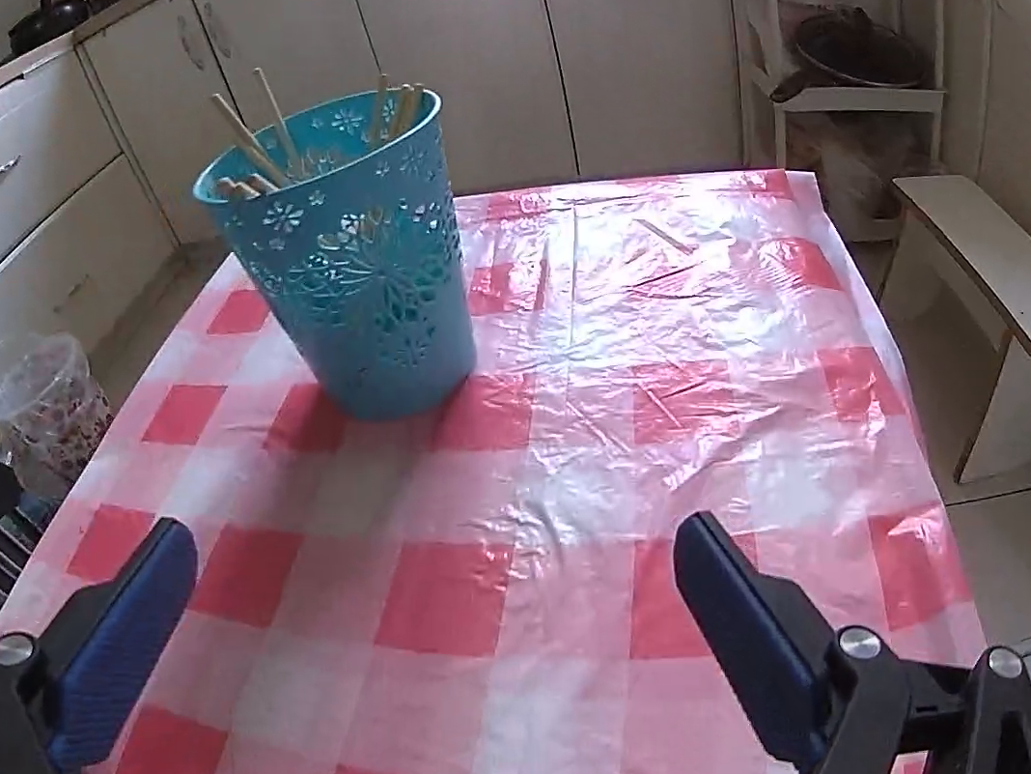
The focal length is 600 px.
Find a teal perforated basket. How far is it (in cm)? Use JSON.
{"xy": [352, 253], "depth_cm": 26.8}
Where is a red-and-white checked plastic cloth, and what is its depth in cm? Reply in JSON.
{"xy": [438, 690], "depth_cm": 21.7}
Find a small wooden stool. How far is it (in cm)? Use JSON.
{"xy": [937, 241], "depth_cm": 58.7}
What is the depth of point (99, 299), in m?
1.311
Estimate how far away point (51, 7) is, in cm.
115.4
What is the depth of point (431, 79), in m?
1.150
